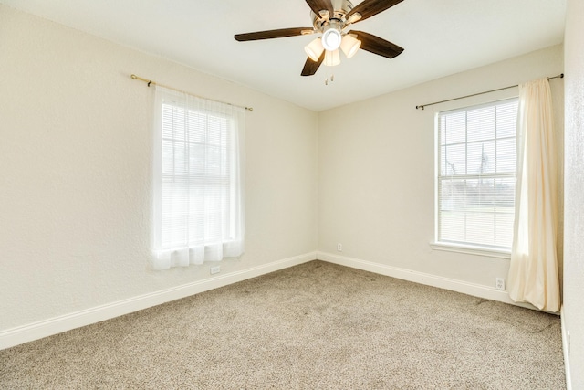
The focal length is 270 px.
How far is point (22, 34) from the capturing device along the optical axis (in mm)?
2105

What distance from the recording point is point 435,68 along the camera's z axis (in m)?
3.05

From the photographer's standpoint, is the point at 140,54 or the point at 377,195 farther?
the point at 377,195

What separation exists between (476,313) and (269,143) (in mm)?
3144

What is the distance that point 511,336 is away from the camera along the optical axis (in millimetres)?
2170

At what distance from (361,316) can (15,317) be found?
287cm

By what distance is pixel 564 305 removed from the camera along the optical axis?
211cm

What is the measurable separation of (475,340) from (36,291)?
356 centimetres

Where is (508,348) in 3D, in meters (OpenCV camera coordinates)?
(1.64, 1.16, 2.01)

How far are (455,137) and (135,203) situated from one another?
145 inches

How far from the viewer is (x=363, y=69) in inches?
121

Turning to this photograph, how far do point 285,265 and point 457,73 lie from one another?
3.42m

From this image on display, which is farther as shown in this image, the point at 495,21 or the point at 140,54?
the point at 140,54

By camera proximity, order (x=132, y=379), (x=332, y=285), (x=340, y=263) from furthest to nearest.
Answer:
(x=340, y=263), (x=332, y=285), (x=132, y=379)

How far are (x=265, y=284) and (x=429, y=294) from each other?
196 centimetres

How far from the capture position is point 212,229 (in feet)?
10.5

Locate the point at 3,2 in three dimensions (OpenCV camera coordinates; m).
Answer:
(-2.19, -1.46, 2.02)

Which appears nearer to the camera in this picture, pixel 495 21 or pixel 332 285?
pixel 495 21

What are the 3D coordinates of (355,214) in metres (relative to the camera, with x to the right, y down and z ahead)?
(0.99, 0.30, 4.16)

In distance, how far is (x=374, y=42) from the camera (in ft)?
6.34

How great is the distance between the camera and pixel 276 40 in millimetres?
2490

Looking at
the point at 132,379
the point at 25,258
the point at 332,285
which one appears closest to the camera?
the point at 132,379

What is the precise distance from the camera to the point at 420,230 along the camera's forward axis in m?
3.46
